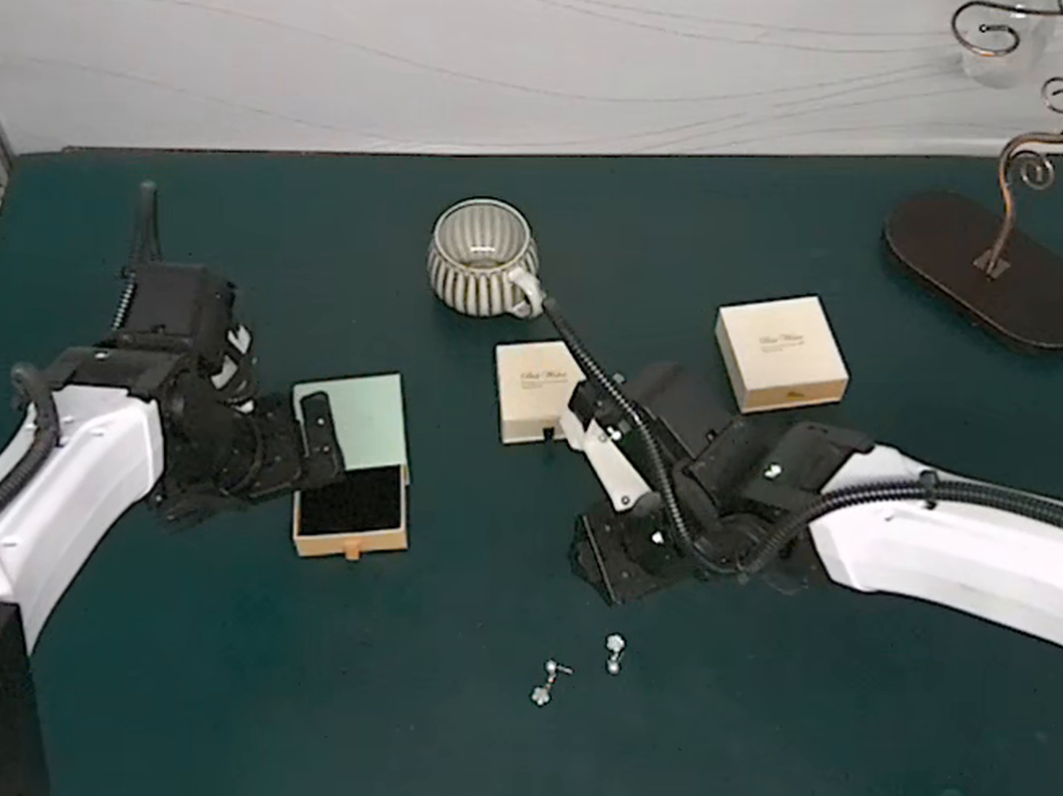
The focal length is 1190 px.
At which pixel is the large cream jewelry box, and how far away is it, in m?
(779, 355), 1.047 m
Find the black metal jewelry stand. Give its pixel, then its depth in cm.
(961, 250), 113.6 cm
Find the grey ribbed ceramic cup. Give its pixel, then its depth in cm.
(494, 269), 105.5 cm
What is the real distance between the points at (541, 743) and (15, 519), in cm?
48.9
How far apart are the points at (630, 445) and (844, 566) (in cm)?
14.3
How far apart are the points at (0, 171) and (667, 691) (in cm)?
85.5
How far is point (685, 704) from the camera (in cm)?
88.1
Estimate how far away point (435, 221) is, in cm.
108.5
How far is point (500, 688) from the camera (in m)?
0.880
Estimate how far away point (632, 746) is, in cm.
87.1
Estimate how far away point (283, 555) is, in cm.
94.9
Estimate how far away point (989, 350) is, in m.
1.107
